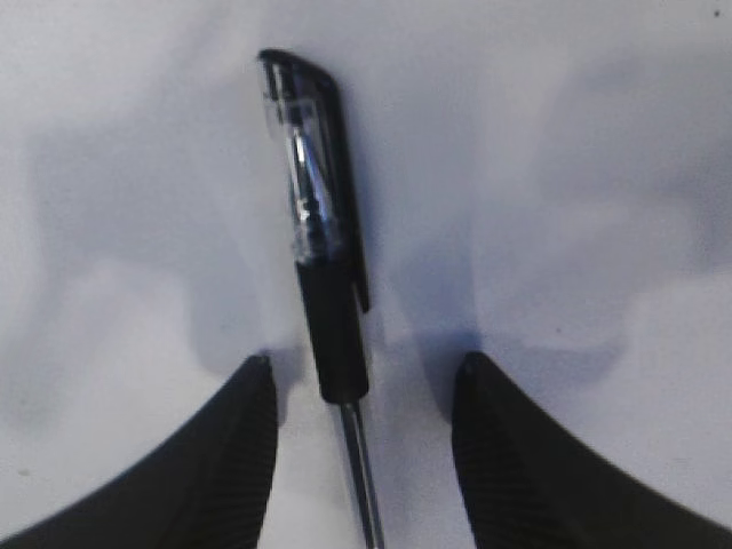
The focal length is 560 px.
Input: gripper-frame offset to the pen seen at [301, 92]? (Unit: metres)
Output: That's 0.011 metres to the left, 0.058 metres up and 0.004 metres forward.
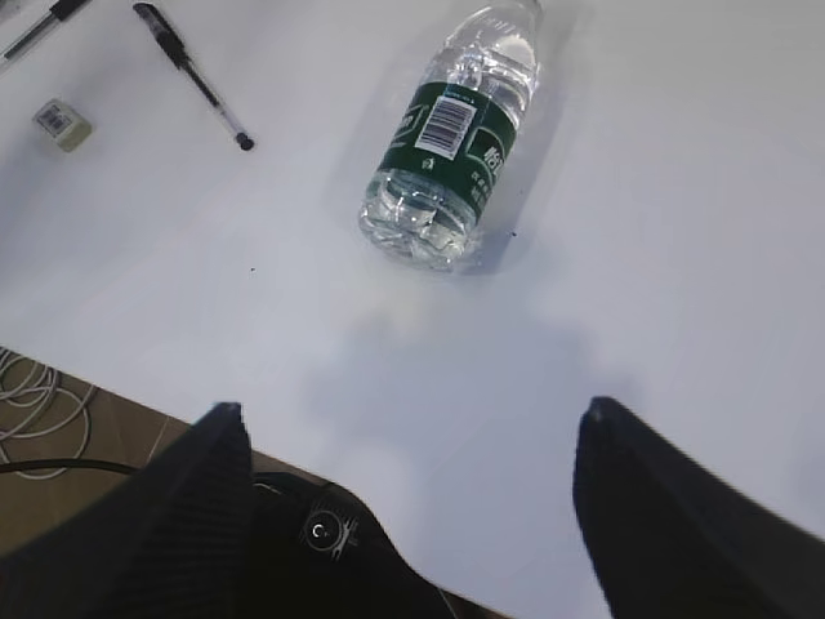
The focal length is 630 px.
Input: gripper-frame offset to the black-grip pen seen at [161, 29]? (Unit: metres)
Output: That's 0.162 metres to the left, 0.052 metres up and 0.376 metres forward.
